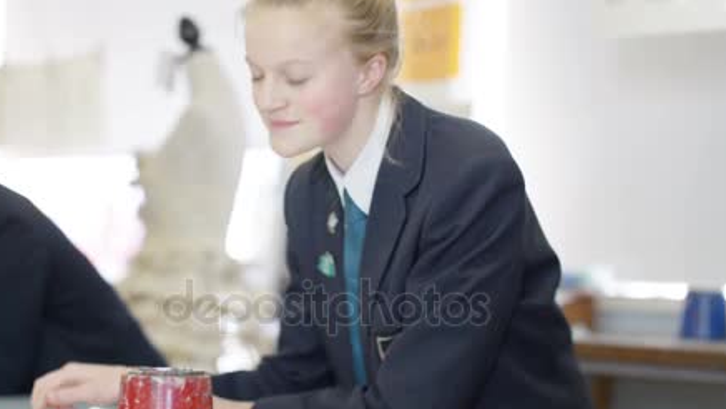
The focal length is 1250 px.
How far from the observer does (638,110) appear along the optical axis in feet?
10.5

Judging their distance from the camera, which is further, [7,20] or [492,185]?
[7,20]

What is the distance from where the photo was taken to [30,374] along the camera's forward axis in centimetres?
209

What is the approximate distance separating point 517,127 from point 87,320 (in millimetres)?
1523

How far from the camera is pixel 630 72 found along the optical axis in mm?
3219

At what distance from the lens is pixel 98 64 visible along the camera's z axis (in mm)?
4224

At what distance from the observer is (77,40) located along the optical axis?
4.31 metres

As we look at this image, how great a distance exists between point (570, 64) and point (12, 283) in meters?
1.75

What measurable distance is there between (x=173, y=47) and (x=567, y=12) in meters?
1.35

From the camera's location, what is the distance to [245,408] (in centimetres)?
142

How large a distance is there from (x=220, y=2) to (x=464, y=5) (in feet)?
3.01

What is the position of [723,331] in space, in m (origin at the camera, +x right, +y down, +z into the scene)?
(0.86, 0.30, 2.99)

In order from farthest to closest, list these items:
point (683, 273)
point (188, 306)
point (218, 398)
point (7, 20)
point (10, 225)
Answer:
point (7, 20), point (188, 306), point (683, 273), point (10, 225), point (218, 398)

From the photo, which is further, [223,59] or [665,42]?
[223,59]

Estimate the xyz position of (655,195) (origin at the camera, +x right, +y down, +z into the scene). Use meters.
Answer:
(0.74, -0.02, 3.18)

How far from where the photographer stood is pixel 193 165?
12.6ft

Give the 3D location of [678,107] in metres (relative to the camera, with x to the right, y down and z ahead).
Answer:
(0.79, -0.24, 3.15)

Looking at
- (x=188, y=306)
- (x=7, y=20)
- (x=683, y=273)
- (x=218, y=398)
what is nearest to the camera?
(x=218, y=398)

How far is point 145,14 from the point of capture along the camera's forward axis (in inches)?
162

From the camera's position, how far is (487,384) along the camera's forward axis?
1405mm

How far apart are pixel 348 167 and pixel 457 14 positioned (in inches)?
74.4

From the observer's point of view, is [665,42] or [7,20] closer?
[665,42]

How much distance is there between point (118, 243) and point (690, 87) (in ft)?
6.27
